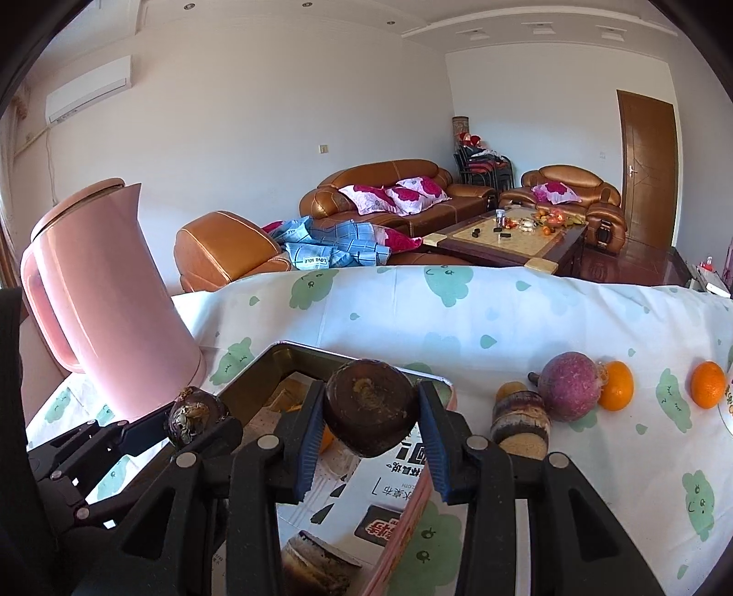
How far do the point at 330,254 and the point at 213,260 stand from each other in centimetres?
49.4

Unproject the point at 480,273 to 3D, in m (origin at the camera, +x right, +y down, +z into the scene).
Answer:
(0.100, -0.039, 0.239)

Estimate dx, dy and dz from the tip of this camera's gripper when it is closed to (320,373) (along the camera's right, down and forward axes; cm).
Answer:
(-4.2, 1.2, 10.2)

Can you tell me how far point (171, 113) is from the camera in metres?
1.364

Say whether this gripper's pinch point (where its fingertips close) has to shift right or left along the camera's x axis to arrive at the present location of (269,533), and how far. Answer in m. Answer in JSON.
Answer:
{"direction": "left", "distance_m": 0.023}

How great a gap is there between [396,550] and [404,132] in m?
3.789

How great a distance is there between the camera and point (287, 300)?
0.922ft

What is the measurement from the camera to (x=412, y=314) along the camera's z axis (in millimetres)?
243

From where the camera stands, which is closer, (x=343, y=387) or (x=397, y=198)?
(x=343, y=387)

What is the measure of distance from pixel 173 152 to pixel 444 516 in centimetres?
254.6

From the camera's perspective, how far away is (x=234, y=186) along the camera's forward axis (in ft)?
6.581

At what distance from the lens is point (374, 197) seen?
2210 millimetres

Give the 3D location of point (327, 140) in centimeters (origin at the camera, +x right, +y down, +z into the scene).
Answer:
(-42.5, -176.0, 241.7)

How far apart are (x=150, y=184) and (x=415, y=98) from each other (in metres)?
3.297

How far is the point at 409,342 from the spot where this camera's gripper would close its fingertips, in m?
0.116

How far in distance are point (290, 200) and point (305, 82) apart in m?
1.285

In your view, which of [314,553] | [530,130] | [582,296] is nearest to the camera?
[314,553]

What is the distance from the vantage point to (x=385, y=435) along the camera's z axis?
10.1 cm

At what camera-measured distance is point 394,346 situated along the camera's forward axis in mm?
242

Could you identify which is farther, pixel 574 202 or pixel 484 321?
pixel 574 202

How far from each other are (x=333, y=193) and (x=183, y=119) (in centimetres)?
153.3

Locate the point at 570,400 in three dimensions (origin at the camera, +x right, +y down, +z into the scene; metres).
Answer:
(0.130, 0.055, 0.143)

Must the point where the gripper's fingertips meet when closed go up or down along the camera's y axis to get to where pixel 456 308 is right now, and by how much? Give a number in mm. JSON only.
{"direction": "up", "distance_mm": 43}

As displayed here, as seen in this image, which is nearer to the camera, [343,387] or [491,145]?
[343,387]

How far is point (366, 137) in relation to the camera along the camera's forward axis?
2687mm

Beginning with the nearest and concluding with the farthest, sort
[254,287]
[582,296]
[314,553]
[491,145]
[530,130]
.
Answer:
[314,553], [582,296], [254,287], [530,130], [491,145]

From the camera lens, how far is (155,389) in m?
0.206
